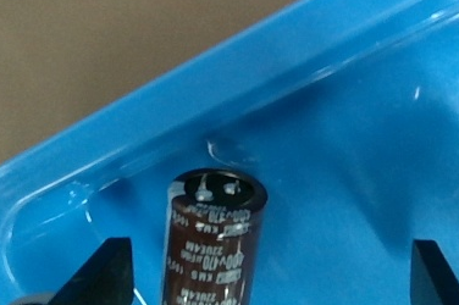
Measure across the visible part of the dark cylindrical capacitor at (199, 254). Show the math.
Actual size ≈ 2.7 cm
Edge pixels: (165, 252), (255, 258)
Apparent size = √((255 - 165)² + (258 - 252)²) = 90 px
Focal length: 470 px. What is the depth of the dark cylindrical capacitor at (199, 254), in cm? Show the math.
Distance from the camera = focal length · actual size / apparent size = 470 · 2.7 / 90 = 14.1 cm
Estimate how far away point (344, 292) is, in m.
0.16
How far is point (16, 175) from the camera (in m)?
0.14
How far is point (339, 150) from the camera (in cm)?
15.1
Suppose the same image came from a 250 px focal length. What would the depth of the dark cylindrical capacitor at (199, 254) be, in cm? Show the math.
Distance from the camera = focal length · actual size / apparent size = 250 · 2.7 / 90 = 7.5 cm
